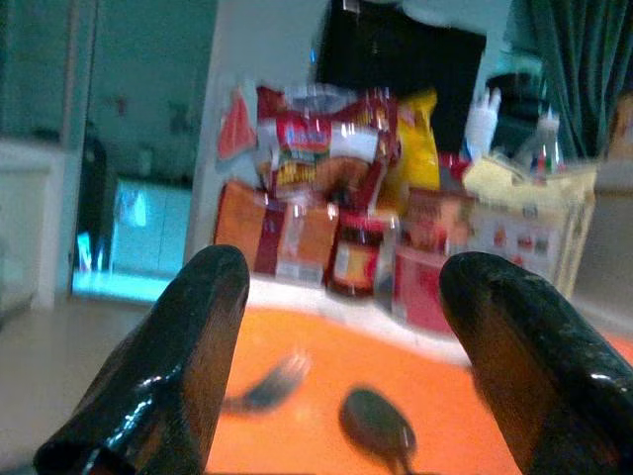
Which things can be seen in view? Fork, spoon, jar, boxes, snack bags, curtain
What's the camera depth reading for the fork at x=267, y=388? 262 mm
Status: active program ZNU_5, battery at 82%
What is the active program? ZNU_5
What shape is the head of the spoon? The head of the spoon is a rounded oval.
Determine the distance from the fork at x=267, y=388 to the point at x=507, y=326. 219 mm
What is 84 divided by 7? 12
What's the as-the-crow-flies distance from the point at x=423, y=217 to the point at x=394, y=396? 280 mm
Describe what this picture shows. Two dark gripper fingers frame a fork and a spoon on an orange surface, with a jar, boxes and snack bags piled up behind them.
